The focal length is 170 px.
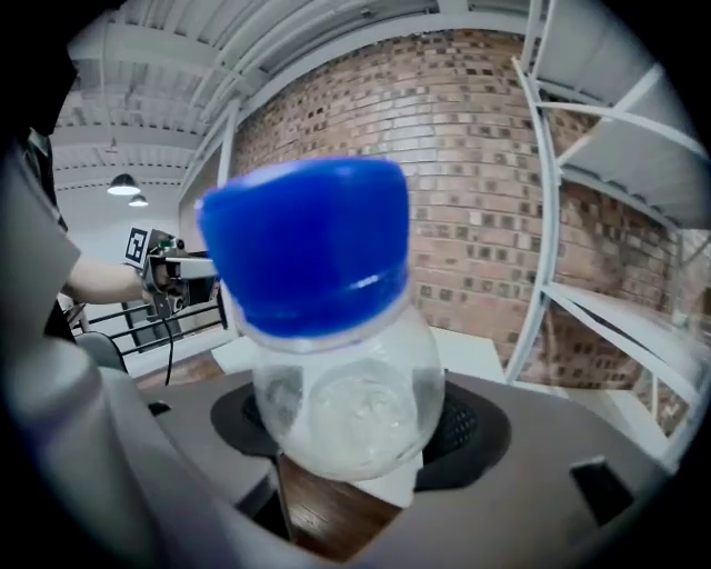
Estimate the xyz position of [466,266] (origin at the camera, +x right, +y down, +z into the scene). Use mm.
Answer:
(413, -58, 567)

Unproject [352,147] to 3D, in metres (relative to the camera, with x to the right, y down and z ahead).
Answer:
(-0.020, -0.659, 0.694)

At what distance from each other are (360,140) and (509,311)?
38.89 inches

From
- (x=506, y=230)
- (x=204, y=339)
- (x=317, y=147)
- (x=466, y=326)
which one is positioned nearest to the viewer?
(x=506, y=230)

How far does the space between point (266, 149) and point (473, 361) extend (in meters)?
1.776

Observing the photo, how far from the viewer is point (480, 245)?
52.8 centimetres

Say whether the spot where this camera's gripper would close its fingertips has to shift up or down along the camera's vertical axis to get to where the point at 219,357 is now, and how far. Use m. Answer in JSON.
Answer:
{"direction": "down", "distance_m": 0.214}

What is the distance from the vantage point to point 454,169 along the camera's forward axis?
0.515 metres

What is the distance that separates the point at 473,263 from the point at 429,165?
424mm

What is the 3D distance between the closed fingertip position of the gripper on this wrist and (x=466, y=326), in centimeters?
67.9

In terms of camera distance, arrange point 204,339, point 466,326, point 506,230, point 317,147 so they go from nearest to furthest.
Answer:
point 506,230 → point 466,326 → point 317,147 → point 204,339

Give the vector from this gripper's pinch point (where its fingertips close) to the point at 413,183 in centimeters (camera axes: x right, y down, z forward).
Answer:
(23.9, -44.9, 49.8)

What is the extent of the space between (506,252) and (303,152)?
3.775ft

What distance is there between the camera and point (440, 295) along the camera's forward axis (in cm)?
63.4

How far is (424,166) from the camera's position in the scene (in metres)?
0.566

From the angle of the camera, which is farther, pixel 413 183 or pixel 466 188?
pixel 413 183

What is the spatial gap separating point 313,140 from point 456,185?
819mm

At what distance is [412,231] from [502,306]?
0.461 metres

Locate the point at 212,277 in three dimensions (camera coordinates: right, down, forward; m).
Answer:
(-0.245, -0.007, 0.234)

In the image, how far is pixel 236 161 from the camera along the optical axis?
1.280 m

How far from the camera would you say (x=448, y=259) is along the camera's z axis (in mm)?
598

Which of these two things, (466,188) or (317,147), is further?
(317,147)

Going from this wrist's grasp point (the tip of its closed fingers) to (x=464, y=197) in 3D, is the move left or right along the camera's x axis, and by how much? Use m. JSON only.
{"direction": "right", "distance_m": 0.409}

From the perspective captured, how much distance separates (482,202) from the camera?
49.4 cm

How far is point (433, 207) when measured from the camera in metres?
0.587

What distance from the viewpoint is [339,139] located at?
0.717 m
